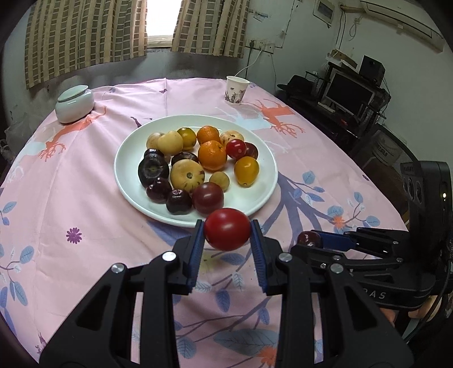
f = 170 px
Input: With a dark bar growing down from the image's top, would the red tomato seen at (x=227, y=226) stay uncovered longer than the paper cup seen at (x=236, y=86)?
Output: yes
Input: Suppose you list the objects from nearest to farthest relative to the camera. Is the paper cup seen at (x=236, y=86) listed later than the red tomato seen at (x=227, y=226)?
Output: yes
